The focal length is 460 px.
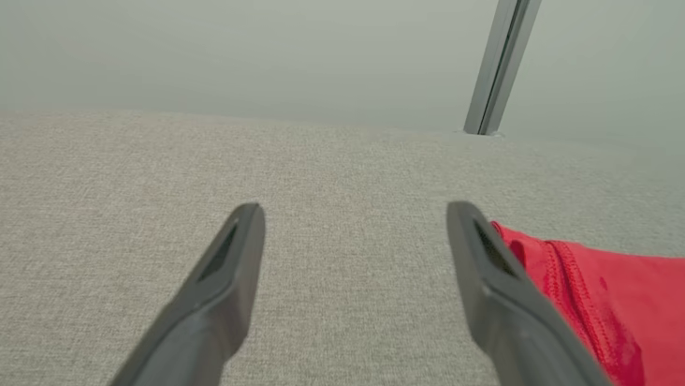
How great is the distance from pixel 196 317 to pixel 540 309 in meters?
0.055

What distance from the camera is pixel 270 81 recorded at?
72.6cm

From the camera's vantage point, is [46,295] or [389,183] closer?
[46,295]

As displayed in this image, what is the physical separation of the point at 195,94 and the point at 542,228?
0.582 metres

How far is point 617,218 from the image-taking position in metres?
0.341

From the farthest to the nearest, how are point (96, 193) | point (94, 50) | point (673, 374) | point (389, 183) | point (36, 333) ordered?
point (94, 50) > point (389, 183) > point (96, 193) > point (36, 333) > point (673, 374)

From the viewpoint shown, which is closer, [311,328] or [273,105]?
[311,328]

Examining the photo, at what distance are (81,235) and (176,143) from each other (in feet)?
0.438

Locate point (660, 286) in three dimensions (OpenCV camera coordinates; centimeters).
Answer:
(17.1, 5.0, 23.7)

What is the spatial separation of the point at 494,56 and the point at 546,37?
0.090 m

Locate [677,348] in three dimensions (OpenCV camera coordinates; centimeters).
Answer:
(15.6, 7.2, 20.3)

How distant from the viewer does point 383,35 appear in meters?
0.695

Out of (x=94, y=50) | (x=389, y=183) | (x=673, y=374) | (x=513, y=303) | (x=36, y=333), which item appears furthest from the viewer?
(x=94, y=50)

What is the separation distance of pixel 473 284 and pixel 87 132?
40.9 cm

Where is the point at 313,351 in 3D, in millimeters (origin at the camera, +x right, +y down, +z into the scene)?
(-14, 76, 223)

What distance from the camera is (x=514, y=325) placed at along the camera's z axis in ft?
0.236

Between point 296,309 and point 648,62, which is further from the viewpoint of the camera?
point 648,62

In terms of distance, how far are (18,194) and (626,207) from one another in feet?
1.468

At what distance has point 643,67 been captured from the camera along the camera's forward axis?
742 mm

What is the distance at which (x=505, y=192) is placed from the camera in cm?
36.2

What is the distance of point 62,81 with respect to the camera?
0.706 meters

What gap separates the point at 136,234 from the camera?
0.926 ft

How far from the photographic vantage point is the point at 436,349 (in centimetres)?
22.9
